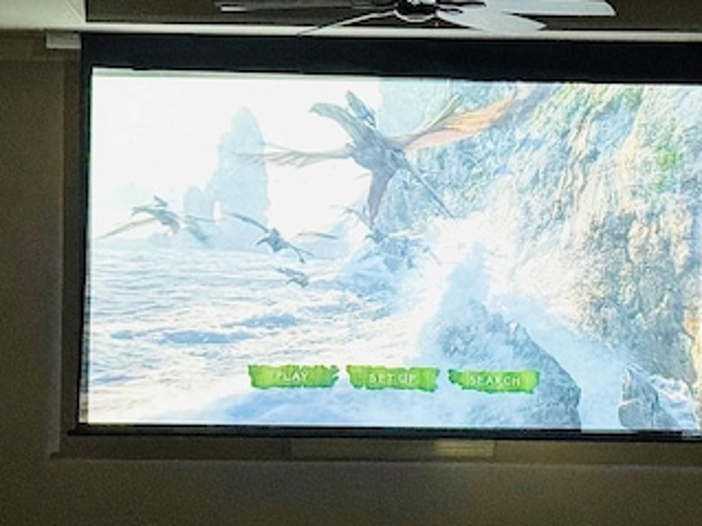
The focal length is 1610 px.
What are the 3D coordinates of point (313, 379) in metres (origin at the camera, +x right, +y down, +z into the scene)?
(-0.16, 0.49, 6.75)

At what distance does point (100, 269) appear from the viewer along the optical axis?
6.76 meters

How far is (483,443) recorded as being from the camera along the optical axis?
6712 millimetres

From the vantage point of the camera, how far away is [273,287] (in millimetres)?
6764

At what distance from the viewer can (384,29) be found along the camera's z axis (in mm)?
6290

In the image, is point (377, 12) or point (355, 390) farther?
point (355, 390)

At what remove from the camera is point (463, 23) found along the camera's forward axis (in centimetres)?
526

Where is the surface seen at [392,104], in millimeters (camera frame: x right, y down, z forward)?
(176, -666, 6762)

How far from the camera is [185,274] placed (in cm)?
676

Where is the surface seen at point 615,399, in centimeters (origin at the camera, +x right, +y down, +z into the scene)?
(111, 58, 674)

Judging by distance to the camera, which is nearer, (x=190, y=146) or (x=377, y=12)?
(x=377, y=12)

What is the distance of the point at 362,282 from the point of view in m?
6.75

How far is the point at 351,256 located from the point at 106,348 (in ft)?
3.58

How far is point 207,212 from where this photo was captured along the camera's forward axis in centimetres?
676

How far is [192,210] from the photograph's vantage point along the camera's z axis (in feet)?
22.2

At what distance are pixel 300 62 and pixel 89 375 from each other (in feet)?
5.17

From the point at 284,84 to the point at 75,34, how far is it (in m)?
0.88

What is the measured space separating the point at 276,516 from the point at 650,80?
94.5 inches

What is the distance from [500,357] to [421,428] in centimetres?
45

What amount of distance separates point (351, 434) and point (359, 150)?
1194 millimetres
